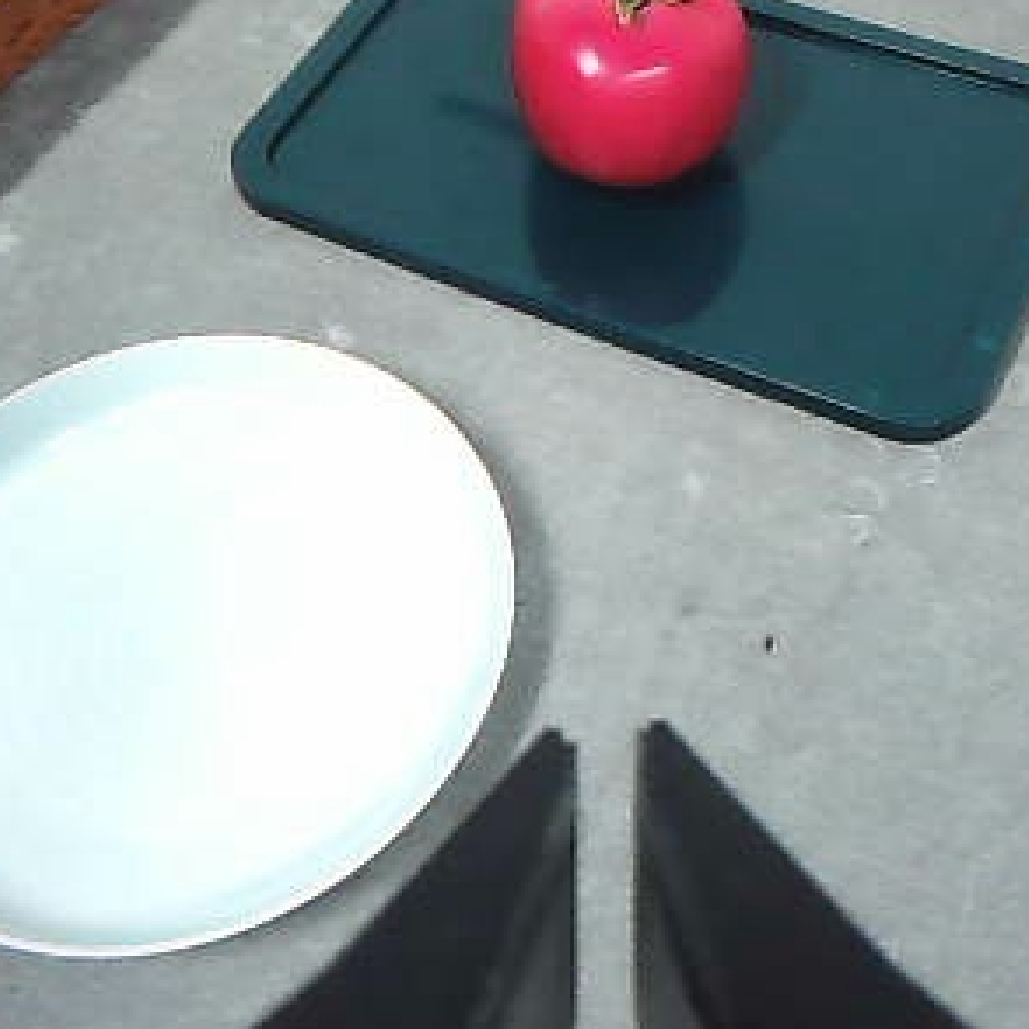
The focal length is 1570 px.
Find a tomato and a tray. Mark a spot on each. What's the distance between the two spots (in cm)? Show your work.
Tomato: at (635, 61), depth ≈ 47.1 cm
Tray: at (855, 218), depth ≈ 51.0 cm
Offset across the image ≈ 8.4 cm
Depth offset = 51.0 - 47.1 = 3.9 cm
Straight-line distance = √(offset across the image² + depth offset²) = √(8.4² + 3.9²) = 9.3 cm
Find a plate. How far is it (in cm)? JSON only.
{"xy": [166, 638], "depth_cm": 43.2}
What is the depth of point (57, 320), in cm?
50.5
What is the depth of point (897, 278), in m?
0.495
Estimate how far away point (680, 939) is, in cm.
9.2
